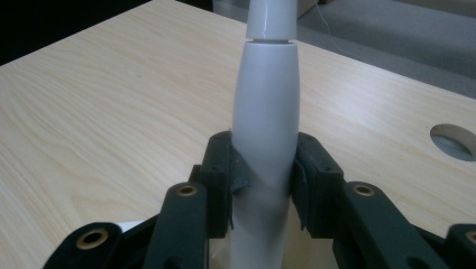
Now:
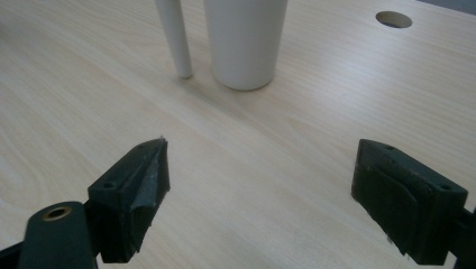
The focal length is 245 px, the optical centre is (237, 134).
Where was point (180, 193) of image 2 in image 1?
out of view
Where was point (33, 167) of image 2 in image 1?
out of view
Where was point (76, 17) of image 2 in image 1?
[17, 141]
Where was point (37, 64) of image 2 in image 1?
out of view
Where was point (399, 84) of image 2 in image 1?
out of view
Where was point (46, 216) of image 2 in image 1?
on the gripper
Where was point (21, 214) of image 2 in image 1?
out of view
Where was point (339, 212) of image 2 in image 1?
out of view
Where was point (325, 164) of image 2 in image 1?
out of view
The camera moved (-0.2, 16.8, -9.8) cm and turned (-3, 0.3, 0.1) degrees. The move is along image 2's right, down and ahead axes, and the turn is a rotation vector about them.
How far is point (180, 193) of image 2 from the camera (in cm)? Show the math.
Same point in image 1: out of view, so can't triangulate
Estimated depth ≈ 19.5 cm
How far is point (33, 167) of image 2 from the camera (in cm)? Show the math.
Same point in image 1: out of view, so can't triangulate
Estimated depth ≈ 21.0 cm
